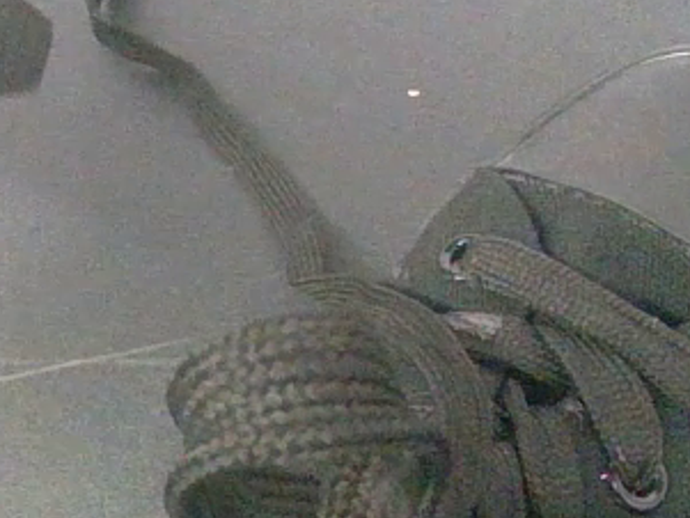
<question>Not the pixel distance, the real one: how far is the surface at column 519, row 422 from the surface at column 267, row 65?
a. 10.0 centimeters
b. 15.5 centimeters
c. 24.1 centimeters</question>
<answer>b</answer>
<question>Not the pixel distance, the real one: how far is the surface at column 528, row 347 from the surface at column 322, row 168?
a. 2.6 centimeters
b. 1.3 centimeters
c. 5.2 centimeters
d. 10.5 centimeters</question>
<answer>d</answer>
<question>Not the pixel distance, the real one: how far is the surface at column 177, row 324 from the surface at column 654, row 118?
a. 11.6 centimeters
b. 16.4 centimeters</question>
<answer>a</answer>
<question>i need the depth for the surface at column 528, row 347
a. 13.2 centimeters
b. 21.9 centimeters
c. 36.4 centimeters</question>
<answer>a</answer>
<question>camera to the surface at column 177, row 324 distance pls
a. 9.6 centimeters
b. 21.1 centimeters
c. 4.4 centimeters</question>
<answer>b</answer>
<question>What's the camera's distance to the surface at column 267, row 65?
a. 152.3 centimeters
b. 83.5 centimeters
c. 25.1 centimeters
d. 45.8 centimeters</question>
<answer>c</answer>
